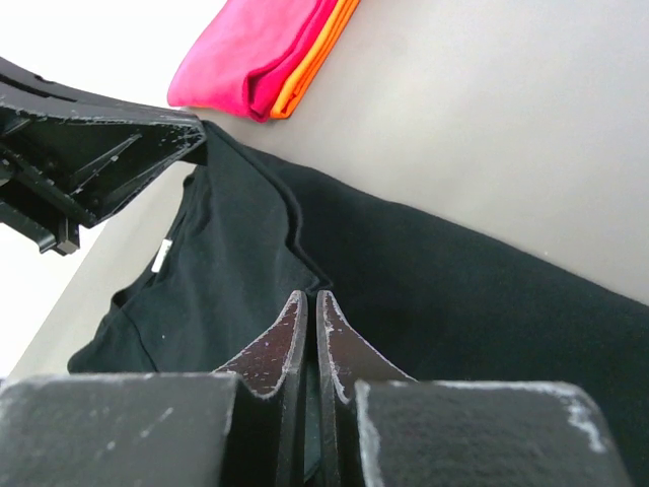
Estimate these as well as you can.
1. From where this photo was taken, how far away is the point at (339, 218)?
24.3cm
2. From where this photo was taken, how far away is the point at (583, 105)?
18.2cm
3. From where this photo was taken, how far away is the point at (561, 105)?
18.9cm
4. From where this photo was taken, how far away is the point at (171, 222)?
39.5cm
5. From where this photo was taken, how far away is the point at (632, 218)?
15.1cm
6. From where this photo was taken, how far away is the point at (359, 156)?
26.3cm
